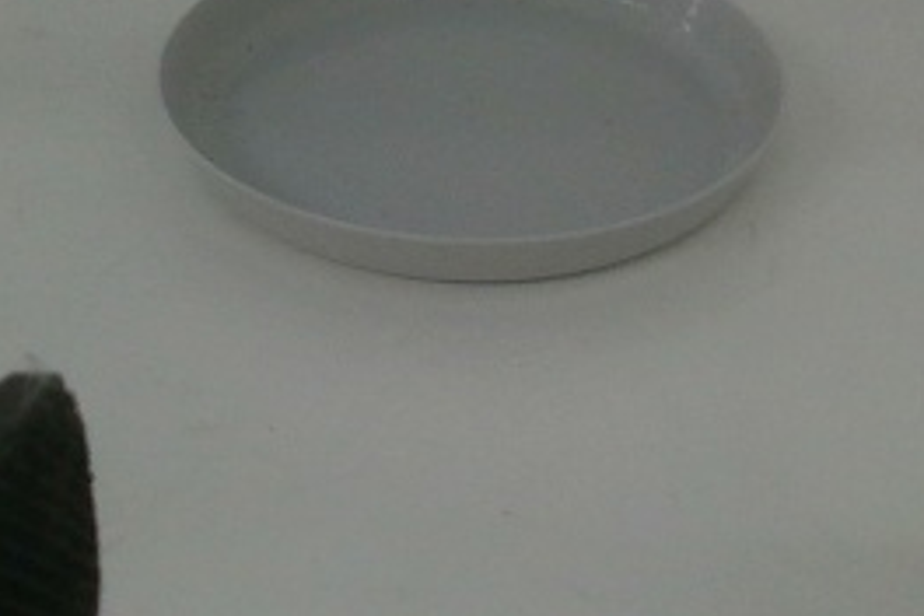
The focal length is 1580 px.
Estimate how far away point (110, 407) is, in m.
0.361
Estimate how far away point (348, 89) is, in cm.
48.3
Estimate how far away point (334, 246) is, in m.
0.400
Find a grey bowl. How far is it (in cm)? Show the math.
Location: (477, 92)
Endpoints: (166, 106), (778, 106)
Apparent size = 778 - 166 = 612 px
Actual size ≈ 17.7 cm
Depth = focal length * actual size / apparent size = 1580 * 17.7 / 612 = 45.7 cm
